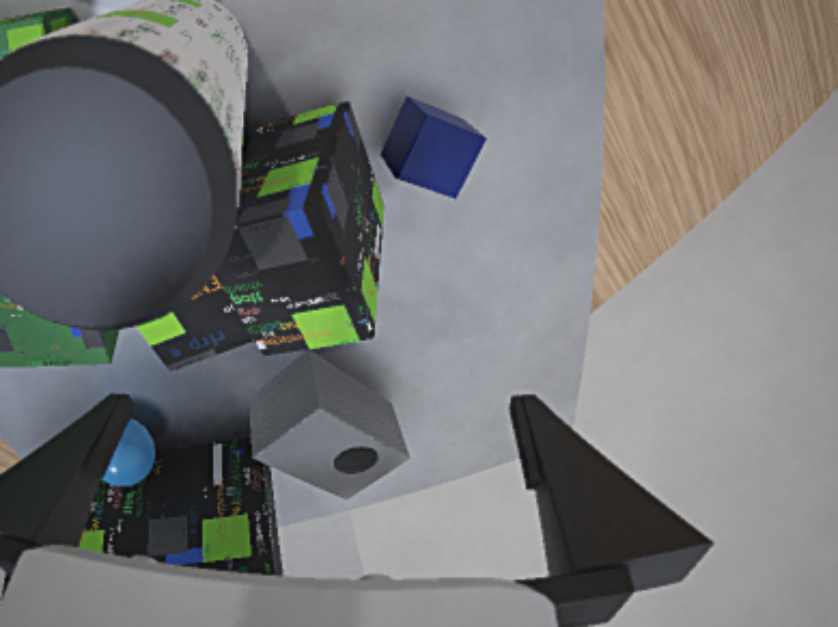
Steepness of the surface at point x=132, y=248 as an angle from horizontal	0°
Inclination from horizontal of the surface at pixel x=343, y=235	72°
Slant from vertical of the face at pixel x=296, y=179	0°
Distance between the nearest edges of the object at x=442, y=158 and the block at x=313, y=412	11 cm
